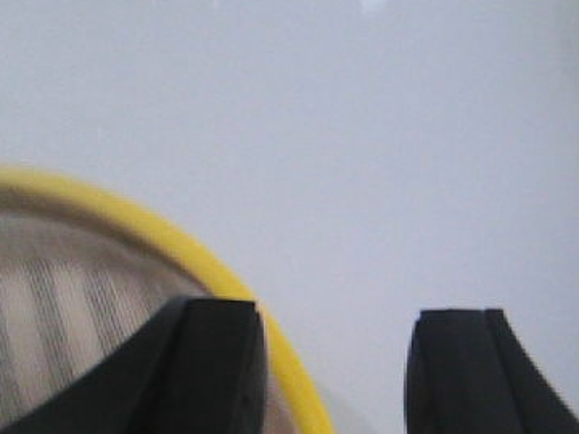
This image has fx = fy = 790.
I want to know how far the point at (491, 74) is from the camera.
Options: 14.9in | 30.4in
14.9in
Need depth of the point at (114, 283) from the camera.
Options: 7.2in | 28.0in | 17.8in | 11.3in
11.3in
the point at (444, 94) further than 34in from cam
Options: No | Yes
No
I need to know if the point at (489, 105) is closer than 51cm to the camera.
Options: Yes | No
Yes
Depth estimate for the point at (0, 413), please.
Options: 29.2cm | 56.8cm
29.2cm
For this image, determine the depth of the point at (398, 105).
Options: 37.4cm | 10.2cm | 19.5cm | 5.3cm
37.4cm
